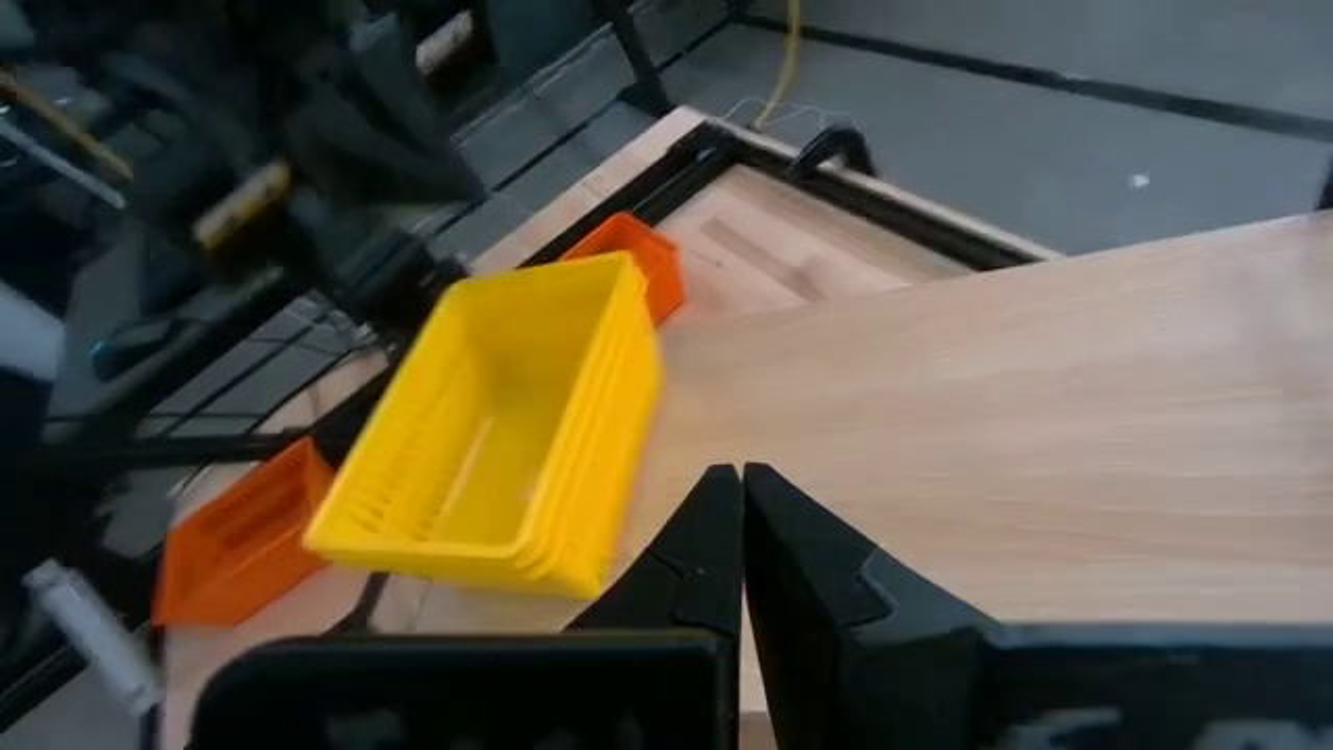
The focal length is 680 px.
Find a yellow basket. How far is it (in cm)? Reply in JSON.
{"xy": [484, 482], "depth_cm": 34.9}
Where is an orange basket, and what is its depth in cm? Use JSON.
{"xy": [223, 590], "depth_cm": 57.6}
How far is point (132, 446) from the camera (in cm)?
59.5
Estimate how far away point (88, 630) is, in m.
0.588
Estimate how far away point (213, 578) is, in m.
0.625
